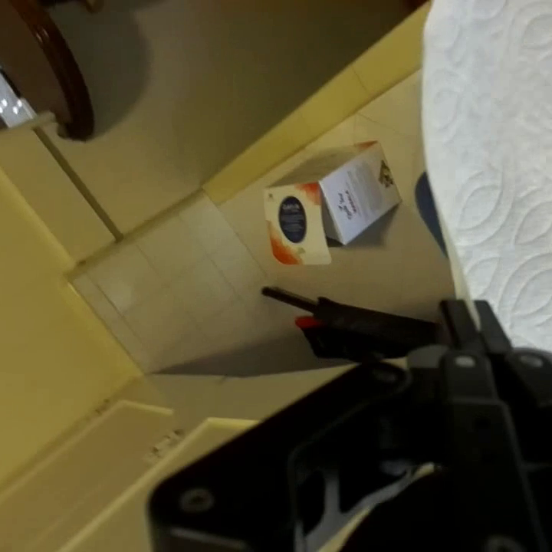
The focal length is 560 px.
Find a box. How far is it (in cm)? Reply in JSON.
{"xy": [333, 196], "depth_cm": 76.4}
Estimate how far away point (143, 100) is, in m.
1.153
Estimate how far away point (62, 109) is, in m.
1.004
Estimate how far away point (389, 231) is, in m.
0.899
